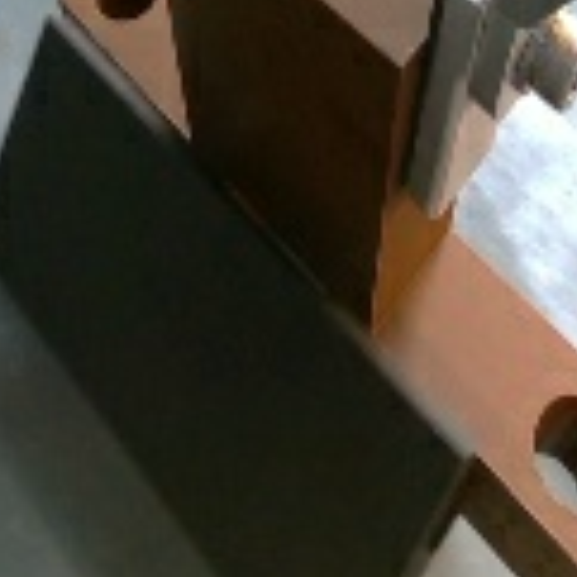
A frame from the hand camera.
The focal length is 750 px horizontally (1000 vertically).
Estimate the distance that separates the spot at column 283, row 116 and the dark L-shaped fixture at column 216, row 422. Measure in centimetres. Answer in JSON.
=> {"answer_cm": 4.9}
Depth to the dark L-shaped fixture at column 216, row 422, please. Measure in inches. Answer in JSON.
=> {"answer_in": 6.1}
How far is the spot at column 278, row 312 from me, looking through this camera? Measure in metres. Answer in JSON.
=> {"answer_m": 0.146}
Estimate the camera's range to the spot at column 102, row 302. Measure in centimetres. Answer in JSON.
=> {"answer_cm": 16.7}
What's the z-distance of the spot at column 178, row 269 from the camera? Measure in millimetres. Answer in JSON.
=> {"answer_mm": 157}
